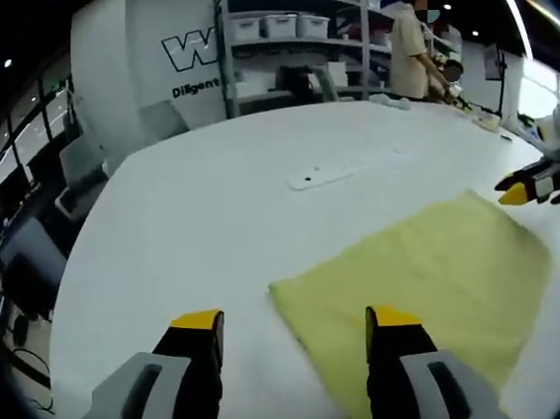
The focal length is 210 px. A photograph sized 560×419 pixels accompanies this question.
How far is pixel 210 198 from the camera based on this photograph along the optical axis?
1.051ft

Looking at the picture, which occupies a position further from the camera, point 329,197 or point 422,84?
point 422,84

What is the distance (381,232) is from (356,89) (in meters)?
2.39

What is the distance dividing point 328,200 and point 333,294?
0.475 ft

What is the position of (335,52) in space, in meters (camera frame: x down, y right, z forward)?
(-2.177, 0.713, 2.228)

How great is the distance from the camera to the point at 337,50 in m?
2.22

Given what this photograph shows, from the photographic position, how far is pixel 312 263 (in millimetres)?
201

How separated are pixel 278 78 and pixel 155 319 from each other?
2.46m

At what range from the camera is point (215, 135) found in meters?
0.61

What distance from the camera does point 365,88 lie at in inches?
79.45

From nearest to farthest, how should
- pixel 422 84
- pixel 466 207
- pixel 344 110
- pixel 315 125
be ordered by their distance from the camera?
pixel 466 207 < pixel 315 125 < pixel 344 110 < pixel 422 84

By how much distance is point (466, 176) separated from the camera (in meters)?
0.30

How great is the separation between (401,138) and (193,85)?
2266 mm

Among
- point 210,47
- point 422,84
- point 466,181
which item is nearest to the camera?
point 466,181

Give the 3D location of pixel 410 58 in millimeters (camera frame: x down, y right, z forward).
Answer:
(-1046, 849, 940)

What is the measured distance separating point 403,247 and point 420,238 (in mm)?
29

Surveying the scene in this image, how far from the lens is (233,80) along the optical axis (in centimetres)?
152.9

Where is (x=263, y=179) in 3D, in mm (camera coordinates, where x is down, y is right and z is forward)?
(-50, -27, 344)

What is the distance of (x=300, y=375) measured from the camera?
0.387 ft

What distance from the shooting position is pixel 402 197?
26.6 centimetres

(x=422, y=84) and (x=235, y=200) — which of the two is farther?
(x=422, y=84)

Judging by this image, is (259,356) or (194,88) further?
(194,88)

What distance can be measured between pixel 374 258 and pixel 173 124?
186.6cm
